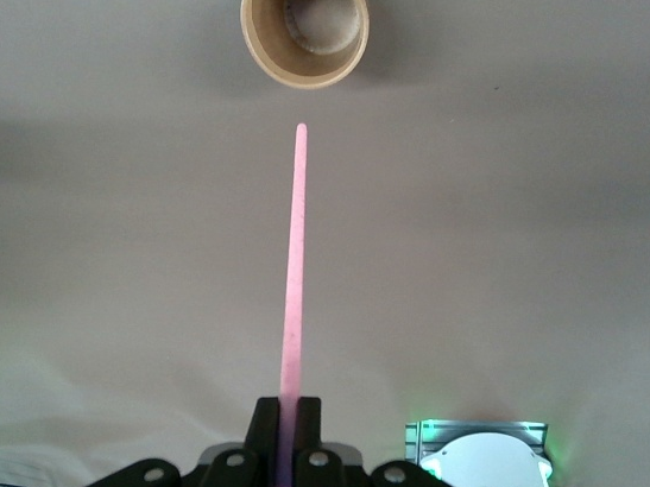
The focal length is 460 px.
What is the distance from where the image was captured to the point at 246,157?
47.7 cm

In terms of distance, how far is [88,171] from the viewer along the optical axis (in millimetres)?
501

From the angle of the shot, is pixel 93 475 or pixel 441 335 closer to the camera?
pixel 441 335

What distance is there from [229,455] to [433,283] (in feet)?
1.457

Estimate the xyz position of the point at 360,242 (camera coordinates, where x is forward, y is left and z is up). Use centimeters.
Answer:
(51.5, -4.0, 0.0)

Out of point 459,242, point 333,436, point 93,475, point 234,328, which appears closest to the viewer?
point 459,242

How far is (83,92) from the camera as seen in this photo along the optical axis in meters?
0.458

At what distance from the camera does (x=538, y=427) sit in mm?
637

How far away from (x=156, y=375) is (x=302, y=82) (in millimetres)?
502

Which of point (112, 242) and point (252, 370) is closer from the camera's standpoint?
point (112, 242)

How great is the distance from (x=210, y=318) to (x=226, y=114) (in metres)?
0.265

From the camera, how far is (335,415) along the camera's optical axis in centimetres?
65.9

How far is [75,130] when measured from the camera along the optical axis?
0.479 m

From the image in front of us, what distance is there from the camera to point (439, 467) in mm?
643

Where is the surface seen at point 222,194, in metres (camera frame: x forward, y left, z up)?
(0.501, 0.111, 0.053)

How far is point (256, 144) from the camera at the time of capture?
18.51 inches

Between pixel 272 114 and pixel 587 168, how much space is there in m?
0.313
